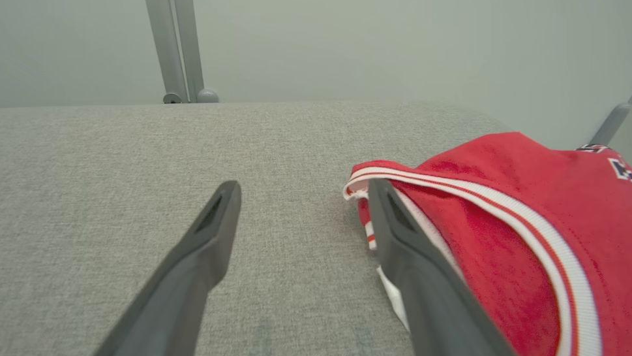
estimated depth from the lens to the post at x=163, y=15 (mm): 512
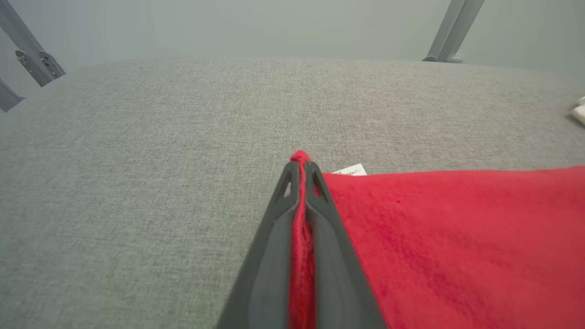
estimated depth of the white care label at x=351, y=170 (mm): 139
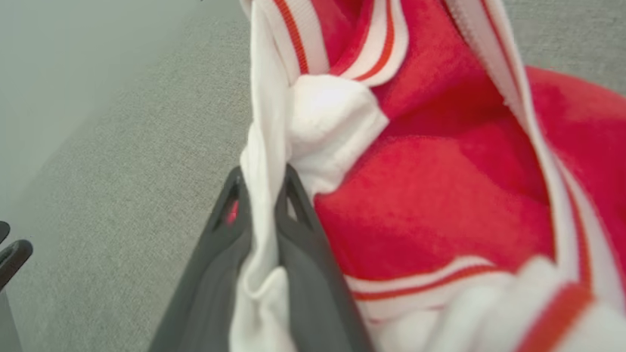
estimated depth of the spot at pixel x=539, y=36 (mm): 207
